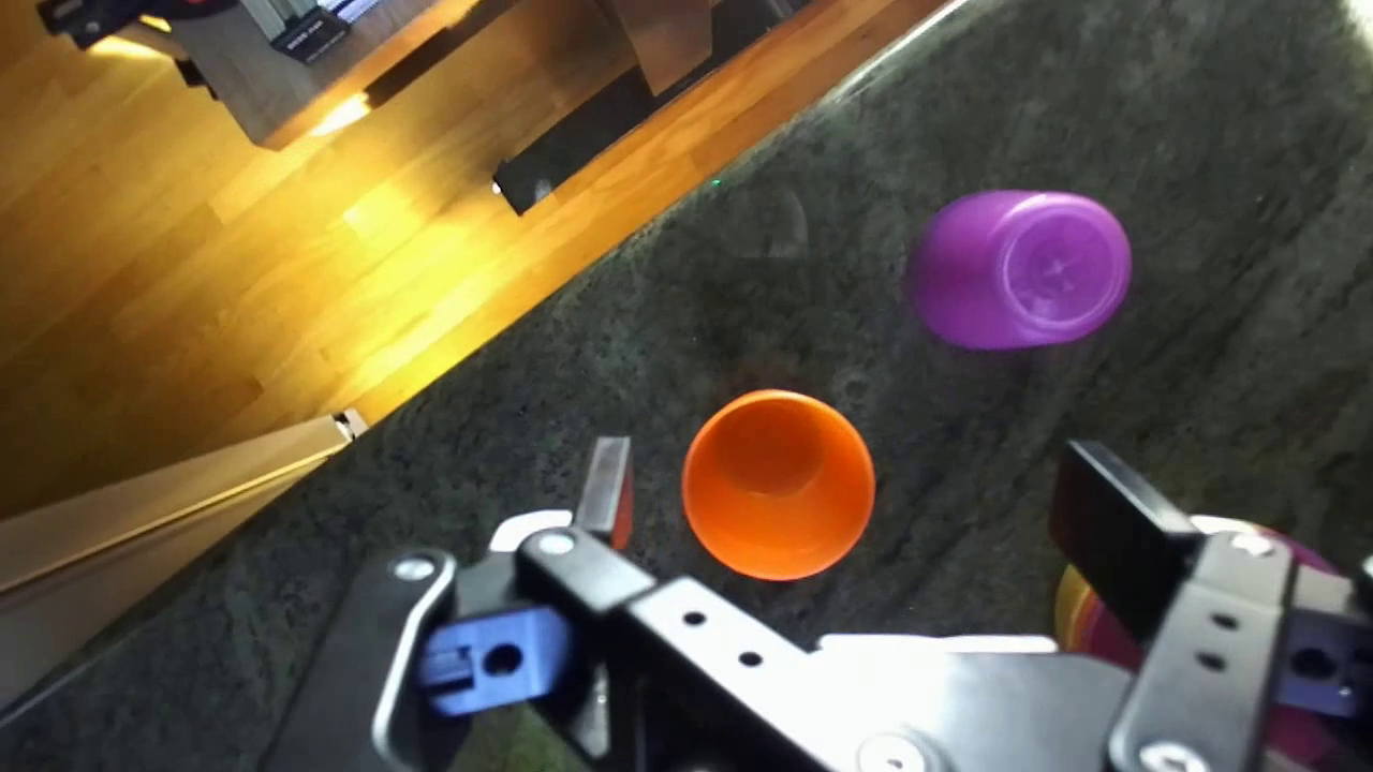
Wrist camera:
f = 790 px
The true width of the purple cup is 62 millimetres.
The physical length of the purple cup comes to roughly 102 millimetres.
